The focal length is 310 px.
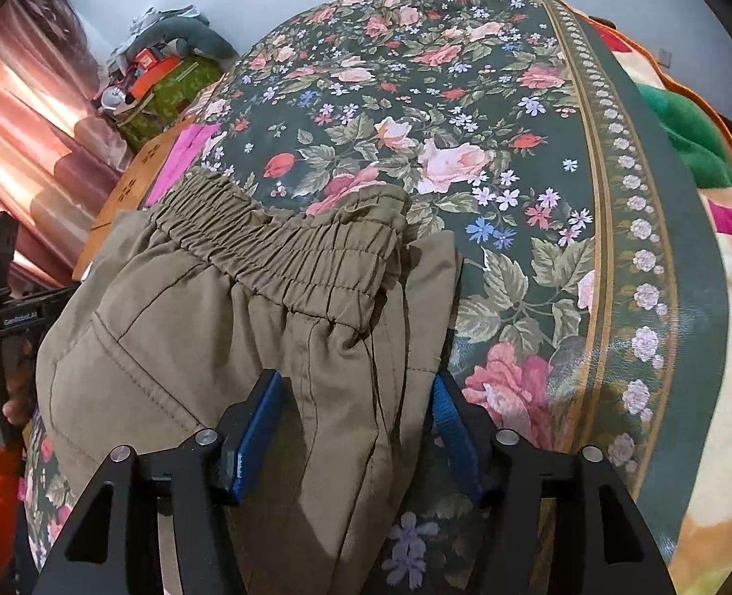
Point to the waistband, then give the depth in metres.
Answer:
(274, 251), 0.143 metres

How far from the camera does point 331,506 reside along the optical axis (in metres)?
0.083

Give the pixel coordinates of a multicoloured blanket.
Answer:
[685, 138]

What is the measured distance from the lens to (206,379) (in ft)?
0.360

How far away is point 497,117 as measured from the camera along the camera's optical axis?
0.636 feet

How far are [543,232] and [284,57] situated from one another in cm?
60.3

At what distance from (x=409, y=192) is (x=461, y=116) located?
0.103 metres

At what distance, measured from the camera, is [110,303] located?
124 mm

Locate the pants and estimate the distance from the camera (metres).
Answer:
(189, 332), 0.118 metres

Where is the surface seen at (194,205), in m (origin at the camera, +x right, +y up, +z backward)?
(-0.104, 0.057, -0.160)

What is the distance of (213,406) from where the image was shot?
0.105 metres

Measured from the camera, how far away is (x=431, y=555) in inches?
2.93

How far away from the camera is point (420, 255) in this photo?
13.7 centimetres

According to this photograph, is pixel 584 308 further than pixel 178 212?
No

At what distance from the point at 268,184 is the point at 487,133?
17.3cm

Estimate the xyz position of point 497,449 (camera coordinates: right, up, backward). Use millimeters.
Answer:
(35, -39, -68)

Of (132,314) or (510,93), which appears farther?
(510,93)

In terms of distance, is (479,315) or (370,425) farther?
(479,315)

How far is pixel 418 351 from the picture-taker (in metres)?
0.114

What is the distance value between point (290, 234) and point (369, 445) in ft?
0.341
